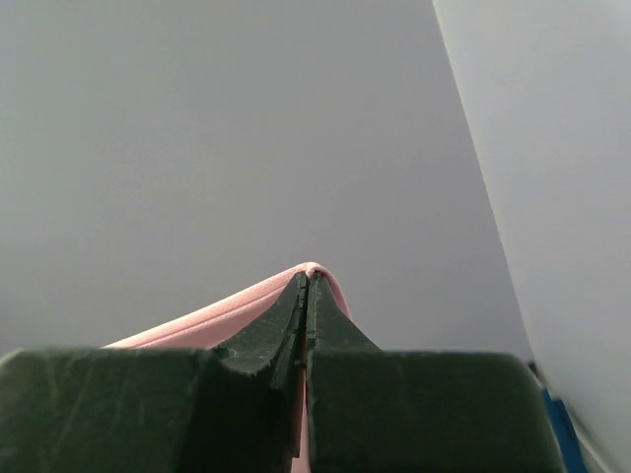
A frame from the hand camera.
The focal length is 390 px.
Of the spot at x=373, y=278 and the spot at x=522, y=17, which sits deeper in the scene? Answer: The more distant is the spot at x=373, y=278.
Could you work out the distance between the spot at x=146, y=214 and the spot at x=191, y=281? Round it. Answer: Around 17 cm.
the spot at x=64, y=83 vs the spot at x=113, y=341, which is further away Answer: That's the spot at x=113, y=341.
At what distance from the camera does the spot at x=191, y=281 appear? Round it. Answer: 83 cm from the camera.
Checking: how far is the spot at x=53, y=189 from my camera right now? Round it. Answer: I'd say 76 cm.
